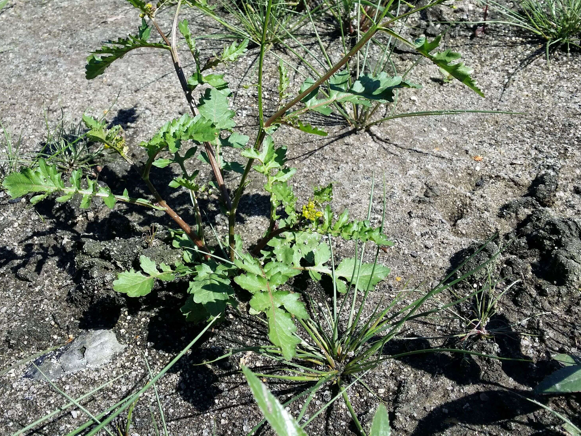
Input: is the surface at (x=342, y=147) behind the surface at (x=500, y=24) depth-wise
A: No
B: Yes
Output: A: No
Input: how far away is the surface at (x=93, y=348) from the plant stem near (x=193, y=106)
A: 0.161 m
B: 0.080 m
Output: A: 0.161 m
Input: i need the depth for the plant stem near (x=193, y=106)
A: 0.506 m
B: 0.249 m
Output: A: 0.506 m
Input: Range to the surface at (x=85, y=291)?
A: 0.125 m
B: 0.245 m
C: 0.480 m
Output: C: 0.480 m
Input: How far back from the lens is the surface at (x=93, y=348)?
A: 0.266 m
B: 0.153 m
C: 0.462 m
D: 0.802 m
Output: C: 0.462 m
